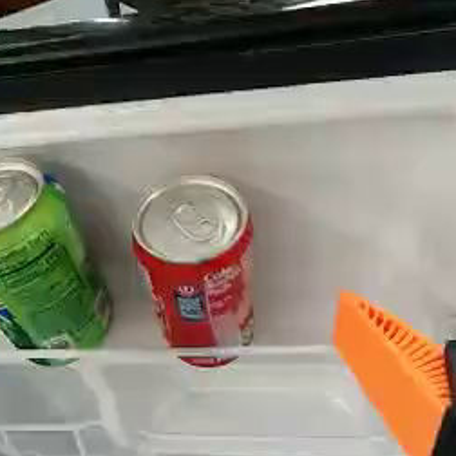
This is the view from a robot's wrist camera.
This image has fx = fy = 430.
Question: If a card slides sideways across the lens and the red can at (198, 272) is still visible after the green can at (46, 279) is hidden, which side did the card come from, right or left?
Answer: Left.

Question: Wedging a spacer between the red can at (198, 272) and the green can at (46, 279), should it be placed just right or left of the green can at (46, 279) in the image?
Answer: Right.

